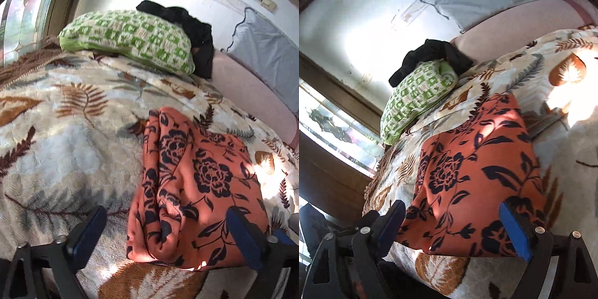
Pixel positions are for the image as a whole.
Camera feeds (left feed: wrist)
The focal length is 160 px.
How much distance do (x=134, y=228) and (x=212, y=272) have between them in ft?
0.44

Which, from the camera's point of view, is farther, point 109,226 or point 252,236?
point 109,226

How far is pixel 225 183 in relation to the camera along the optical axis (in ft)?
0.69

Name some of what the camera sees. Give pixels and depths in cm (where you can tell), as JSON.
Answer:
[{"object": "black cloth", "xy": [190, 29]}, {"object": "leaf-print blanket", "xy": [47, 147], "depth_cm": 19.0}]

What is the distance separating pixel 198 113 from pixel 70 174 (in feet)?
1.23

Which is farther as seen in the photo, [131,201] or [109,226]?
[131,201]

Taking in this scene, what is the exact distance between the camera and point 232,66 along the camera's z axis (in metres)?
0.56

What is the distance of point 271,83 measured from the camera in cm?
57.8

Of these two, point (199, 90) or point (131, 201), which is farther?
point (199, 90)

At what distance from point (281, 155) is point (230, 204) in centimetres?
62.6

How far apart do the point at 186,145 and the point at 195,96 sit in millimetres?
320

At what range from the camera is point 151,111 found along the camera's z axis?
26.3cm

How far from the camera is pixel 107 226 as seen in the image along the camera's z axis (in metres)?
0.16

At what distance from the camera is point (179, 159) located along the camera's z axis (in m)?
0.20

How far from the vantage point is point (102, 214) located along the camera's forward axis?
3.77 inches

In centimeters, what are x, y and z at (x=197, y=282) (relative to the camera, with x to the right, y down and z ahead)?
(5.9, 17.7, 14.1)

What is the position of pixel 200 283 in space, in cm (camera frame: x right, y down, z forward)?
(6.4, 17.9, 14.1)

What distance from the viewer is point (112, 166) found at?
21.1cm
